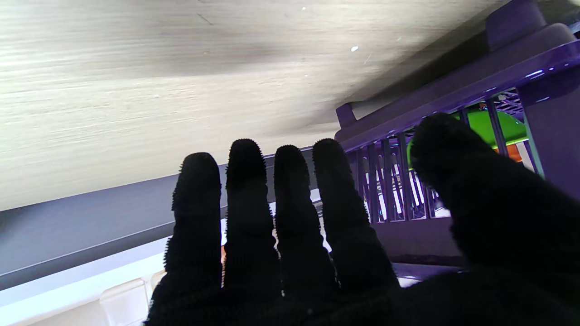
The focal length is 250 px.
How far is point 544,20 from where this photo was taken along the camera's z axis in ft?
0.60

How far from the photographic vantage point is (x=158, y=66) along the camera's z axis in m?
0.15

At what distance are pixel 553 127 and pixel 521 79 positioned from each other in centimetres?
3.9

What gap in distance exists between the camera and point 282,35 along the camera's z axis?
0.514 ft

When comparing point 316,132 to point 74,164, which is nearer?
point 74,164

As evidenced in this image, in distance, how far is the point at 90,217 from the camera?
1.587ft

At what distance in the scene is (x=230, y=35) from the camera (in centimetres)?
14.3

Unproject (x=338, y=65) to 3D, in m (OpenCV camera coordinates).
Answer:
(0.042, -0.085, 0.219)

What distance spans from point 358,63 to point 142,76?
17.4 centimetres

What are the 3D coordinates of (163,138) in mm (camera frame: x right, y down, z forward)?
(-141, -26, 271)

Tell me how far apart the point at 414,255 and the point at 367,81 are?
0.607 feet

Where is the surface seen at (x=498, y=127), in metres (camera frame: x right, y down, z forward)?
(0.164, -0.028, 0.194)

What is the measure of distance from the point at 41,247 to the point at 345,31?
0.63m

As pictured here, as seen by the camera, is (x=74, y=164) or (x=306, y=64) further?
(x=74, y=164)

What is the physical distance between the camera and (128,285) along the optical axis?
45.2 centimetres

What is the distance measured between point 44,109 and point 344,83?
247 mm

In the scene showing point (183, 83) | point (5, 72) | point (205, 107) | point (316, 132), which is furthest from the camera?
point (316, 132)

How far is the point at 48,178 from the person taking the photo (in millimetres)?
292

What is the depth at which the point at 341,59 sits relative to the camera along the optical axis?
0.21 metres

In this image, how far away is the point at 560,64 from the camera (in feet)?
0.52

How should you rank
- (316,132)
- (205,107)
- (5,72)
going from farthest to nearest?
(316,132) → (205,107) → (5,72)

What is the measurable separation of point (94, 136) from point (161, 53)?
0.436 ft
